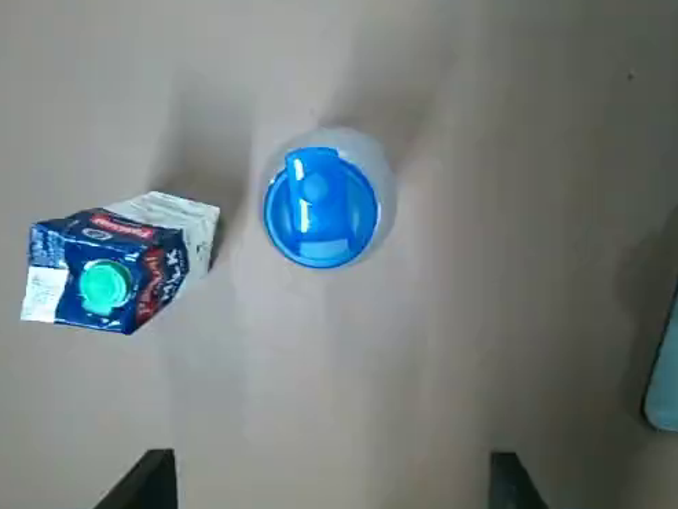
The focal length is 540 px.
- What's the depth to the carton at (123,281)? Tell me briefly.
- Approximately 0.364 meters.
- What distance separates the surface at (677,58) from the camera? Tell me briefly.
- Estimated at 0.490 meters.
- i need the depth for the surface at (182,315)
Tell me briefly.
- About 0.575 meters.
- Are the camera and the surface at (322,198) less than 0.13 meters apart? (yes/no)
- no
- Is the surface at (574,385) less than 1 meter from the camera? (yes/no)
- yes
